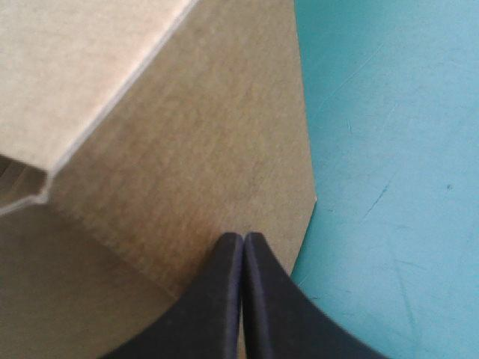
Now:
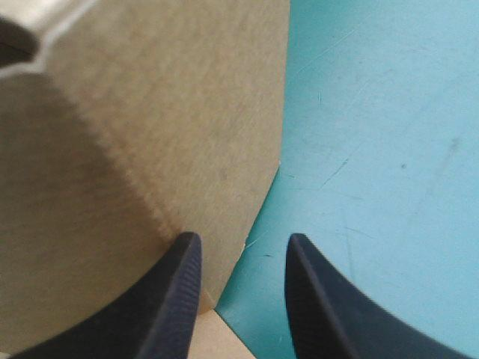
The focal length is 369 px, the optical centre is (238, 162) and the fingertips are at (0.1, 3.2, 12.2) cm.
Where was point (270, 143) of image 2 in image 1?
[300, 185]
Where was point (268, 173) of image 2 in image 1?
[302, 213]
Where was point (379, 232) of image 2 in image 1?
[432, 262]
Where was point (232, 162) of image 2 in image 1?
[257, 217]
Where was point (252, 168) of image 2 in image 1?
[282, 214]
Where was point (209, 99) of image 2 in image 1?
[220, 170]
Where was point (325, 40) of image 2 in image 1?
[347, 68]
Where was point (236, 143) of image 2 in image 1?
[258, 198]
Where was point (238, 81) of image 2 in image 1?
[251, 144]
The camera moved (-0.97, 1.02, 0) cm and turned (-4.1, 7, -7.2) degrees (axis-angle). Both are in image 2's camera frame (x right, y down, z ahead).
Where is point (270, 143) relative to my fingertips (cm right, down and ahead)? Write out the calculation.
In image 1: (300, 185)
Lens distortion: small
Without the rotation = (300, 185) rotated by (4.1, -7, 7.2) degrees = (253, 163)
Shift in y = 163 − 143 = 20 px
Pixels from centre = 163 − 162 = 1 px
Depth = (focal length × move down − pixels from centre × move ahead) ÷ shift = (369 × 1.02 − 1 × 0) ÷ 20 = (376.38 − 0) ÷ 20 = 376.38 ÷ 20 = 18.8 cm
Right of the camera = (x − centre x) × depth ÷ focal length = (270 − 238) × 18.8 ÷ 369 = 1.6 cm
Down from the camera = (y − centre y) × depth ÷ focal length = (143 − 162) × 18.8 ÷ 369 = -1.0 cm
Offset = (right, down, depth) − fingertips = (1.6, -1.0, 18.8) − (0.1, 3.2, 12.2) = (1.5, -4.2, 6.6) cm
Would the fingertips close on that exact spot? no
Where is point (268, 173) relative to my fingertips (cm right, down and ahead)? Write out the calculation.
In image 1: (302, 213)
Lens distortion: small
Without the rotation = (302, 213) rotated by (4.1, -7, 7.2) degrees = (251, 191)
Shift in y = 191 − 173 = 18 px
Pixels from centre = 191 − 162 = 29 px
Depth = (focal length × move down − pixels from centre × move ahead) ÷ shift = (369 × 1.02 − 29 × 0) ÷ 18 = (376.38 − 0) ÷ 18 = 376.38 ÷ 18 = 20.9 cm
Right of the camera = (x − centre x) × depth ÷ focal length = (268 − 238) × 20.9 ÷ 369 = 1.7 cm
Down from the camera = (y − centre y) × depth ÷ focal length = (173 − 162) × 20.9 ÷ 369 = 0.6 cm
Offset = (right, down, depth) − fingertips = (1.7, 0.6, 20.9) − (0.1, 3.2, 12.2) = (1.6, -2.6, 8.7) cm
Would the fingertips close on that exact spot? no
